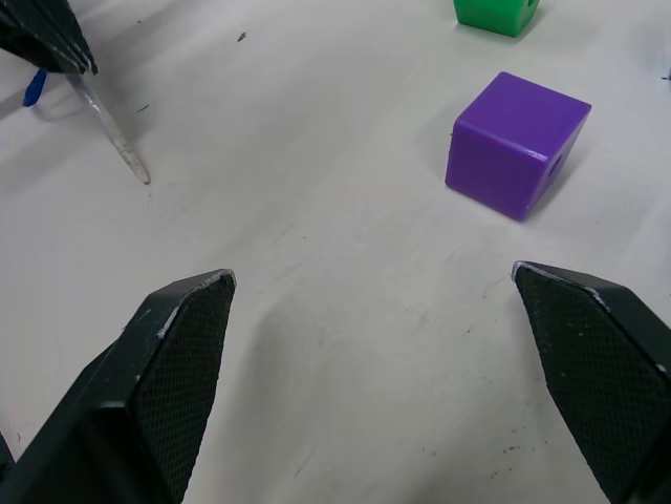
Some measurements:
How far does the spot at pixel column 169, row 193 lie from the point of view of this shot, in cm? 15.5 centimetres
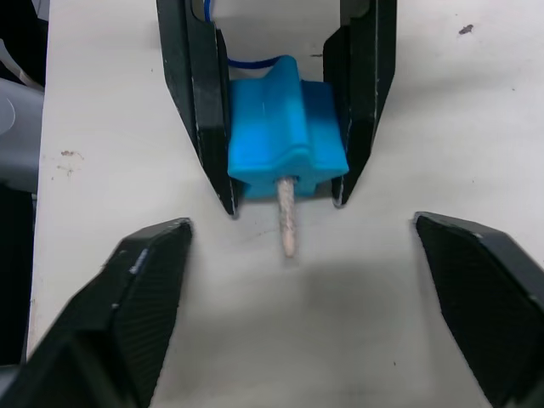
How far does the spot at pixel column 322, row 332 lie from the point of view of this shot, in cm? 9.6 centimetres
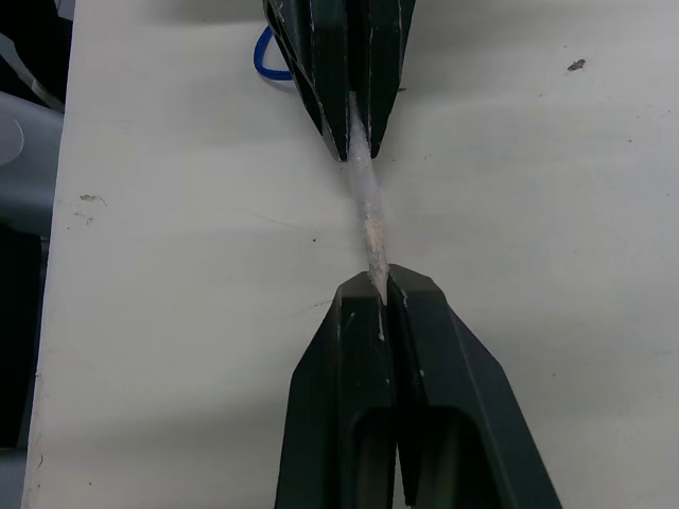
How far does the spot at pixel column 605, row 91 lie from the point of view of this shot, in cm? 12.8 centimetres
